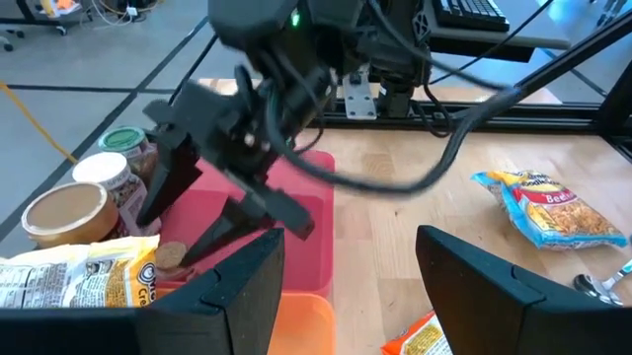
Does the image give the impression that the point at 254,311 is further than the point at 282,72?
No

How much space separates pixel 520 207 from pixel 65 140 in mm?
2393

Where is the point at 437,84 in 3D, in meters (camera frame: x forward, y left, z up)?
(0.669, -0.251, 0.203)

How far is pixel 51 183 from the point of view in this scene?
1.661 metres

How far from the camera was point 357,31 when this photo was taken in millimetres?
273

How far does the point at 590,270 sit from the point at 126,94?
109.39 inches

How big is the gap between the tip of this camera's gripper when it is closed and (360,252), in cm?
26.1

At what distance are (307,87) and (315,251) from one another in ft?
0.628

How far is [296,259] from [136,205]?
17.4cm

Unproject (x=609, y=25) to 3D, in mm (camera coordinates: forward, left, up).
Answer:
(443, -407, 218)

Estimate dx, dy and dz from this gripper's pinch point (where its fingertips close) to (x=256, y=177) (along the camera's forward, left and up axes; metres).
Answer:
(0.148, 0.060, 0.022)

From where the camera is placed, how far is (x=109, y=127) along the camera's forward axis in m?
2.046

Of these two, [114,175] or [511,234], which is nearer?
[114,175]

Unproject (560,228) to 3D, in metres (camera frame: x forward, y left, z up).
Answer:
(0.338, -0.258, -0.051)

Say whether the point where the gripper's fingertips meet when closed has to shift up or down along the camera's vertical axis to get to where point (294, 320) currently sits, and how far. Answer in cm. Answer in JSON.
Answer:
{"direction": "down", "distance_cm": 10.0}

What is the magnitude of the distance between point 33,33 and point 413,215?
4.509 metres

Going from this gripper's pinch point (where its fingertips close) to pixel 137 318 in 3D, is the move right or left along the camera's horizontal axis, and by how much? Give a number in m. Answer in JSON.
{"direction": "left", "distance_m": 0.030}

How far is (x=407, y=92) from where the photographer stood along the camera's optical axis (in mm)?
520

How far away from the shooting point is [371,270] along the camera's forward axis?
34.3cm

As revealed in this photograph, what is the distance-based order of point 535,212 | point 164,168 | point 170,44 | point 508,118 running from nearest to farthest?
point 164,168 → point 535,212 → point 508,118 → point 170,44

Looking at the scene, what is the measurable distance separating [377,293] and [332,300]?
0.047 metres

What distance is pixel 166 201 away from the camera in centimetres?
28.4

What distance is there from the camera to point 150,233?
0.347 m

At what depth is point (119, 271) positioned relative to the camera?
22.5 cm

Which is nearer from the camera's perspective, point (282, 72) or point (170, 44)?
point (282, 72)

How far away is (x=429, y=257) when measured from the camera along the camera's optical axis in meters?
0.095

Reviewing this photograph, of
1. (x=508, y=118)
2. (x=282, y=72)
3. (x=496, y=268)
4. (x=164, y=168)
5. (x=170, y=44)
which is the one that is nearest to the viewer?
(x=496, y=268)
